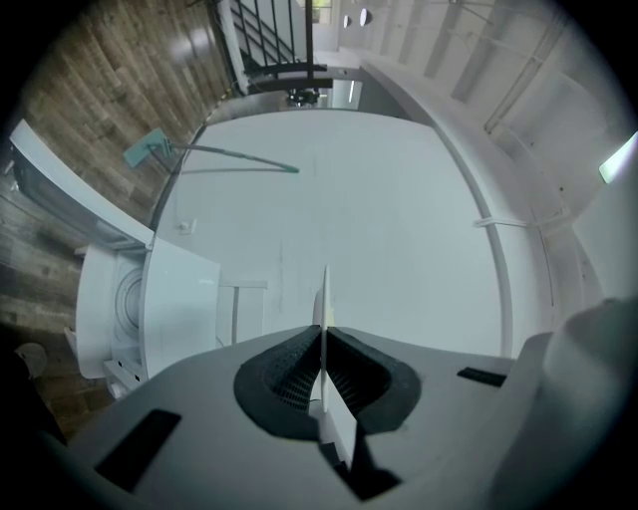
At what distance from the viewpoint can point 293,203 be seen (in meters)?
0.64

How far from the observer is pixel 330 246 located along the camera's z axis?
0.61 meters

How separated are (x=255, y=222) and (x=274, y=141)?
54.6 cm

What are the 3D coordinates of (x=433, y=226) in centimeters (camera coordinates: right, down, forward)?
(56.9, -12.9, 64.2)

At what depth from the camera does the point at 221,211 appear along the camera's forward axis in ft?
2.08

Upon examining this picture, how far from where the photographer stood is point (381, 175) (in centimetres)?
70.3

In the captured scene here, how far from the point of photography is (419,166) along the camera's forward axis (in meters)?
0.73

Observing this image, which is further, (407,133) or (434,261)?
(407,133)

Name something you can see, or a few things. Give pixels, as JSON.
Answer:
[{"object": "plate", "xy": [325, 300]}, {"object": "white microwave", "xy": [124, 304]}]

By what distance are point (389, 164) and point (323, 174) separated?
38.6 cm

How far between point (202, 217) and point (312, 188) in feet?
1.84

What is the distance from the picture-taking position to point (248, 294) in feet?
1.73

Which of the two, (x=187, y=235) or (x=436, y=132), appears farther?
(x=436, y=132)

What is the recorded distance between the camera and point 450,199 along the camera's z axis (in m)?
0.69

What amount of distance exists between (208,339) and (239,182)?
2.299 feet

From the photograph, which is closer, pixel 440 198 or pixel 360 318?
pixel 360 318

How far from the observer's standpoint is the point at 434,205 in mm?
673

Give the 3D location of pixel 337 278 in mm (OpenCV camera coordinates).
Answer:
(71, 103, 585)
